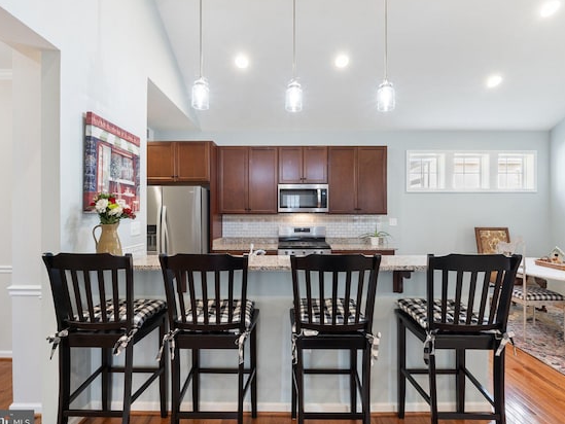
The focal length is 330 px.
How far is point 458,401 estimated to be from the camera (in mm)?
2122

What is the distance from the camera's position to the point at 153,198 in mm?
4024

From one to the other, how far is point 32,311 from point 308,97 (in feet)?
12.4

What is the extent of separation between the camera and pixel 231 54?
3918mm

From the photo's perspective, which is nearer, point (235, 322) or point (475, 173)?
point (235, 322)

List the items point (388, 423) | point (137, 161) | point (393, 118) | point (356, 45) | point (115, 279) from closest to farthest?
point (115, 279) → point (388, 423) → point (137, 161) → point (356, 45) → point (393, 118)

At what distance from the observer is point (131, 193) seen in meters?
2.74

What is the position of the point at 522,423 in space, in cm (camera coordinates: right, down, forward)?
(153, 135, 206)

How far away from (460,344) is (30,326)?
9.03 ft

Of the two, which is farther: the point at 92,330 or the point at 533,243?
the point at 533,243

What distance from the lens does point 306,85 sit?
435 cm

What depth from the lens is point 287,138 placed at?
17.0 ft

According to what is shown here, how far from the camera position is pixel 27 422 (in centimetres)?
214

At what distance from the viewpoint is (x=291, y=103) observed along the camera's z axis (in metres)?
2.35

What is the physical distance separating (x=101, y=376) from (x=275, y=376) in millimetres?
1171

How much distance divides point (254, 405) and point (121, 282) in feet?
3.94

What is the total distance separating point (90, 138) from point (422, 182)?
4.60m

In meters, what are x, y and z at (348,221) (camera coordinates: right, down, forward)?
(1.02, 0.15, 5.09)

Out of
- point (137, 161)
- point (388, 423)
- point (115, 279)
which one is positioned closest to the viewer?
point (115, 279)

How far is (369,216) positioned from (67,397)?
423 cm

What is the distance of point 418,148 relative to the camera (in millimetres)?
5157

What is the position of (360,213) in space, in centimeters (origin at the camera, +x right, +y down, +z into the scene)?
(113, 2, 474)
